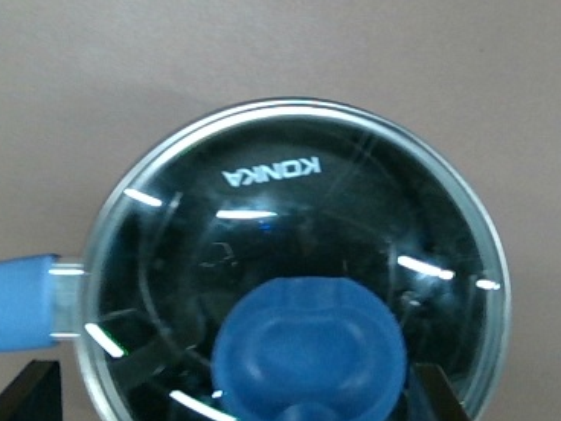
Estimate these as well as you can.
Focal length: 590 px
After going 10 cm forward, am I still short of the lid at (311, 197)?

no

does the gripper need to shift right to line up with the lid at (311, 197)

yes

